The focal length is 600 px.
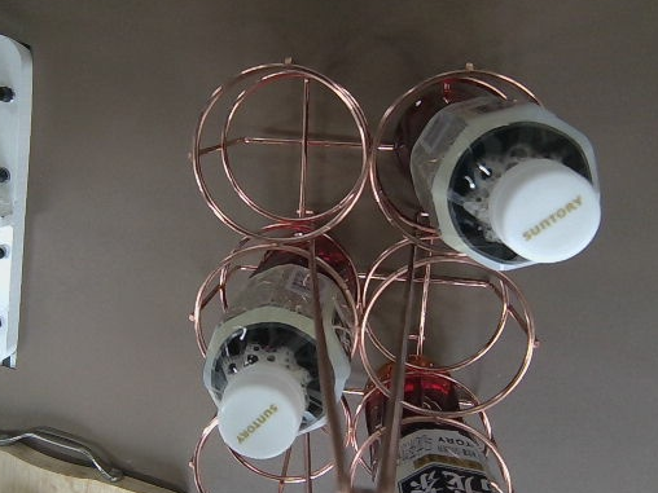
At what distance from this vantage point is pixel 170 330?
0.462 meters

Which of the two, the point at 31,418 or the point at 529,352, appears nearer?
the point at 529,352

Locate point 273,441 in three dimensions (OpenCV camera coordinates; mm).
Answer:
(-22, 78, 238)

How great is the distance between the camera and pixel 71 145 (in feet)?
1.451

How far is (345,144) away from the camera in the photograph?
0.406 metres

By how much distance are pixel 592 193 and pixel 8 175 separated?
405 mm

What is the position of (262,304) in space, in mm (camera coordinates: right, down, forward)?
(-32, 28, 286)

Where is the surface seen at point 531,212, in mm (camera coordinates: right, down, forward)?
(71, -12, 216)

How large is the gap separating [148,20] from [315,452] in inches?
13.34

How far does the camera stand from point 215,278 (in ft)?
1.458

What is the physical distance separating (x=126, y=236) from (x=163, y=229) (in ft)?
0.103

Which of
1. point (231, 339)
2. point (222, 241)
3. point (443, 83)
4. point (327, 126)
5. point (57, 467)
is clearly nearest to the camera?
point (231, 339)

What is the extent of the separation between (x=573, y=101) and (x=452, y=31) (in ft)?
0.282

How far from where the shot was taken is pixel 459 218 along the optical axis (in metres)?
0.252

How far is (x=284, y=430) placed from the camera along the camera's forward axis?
23.7 cm

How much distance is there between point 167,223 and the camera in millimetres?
443

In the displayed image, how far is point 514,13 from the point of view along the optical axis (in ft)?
1.236

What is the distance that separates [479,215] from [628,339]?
9.02 inches

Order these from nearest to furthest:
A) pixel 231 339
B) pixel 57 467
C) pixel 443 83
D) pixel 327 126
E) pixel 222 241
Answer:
pixel 231 339 < pixel 443 83 < pixel 327 126 < pixel 222 241 < pixel 57 467

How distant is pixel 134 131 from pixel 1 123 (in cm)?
10.0

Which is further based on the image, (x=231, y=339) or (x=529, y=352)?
(x=529, y=352)

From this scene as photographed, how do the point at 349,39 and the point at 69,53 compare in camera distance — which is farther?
the point at 69,53

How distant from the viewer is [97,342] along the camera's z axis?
0.475m
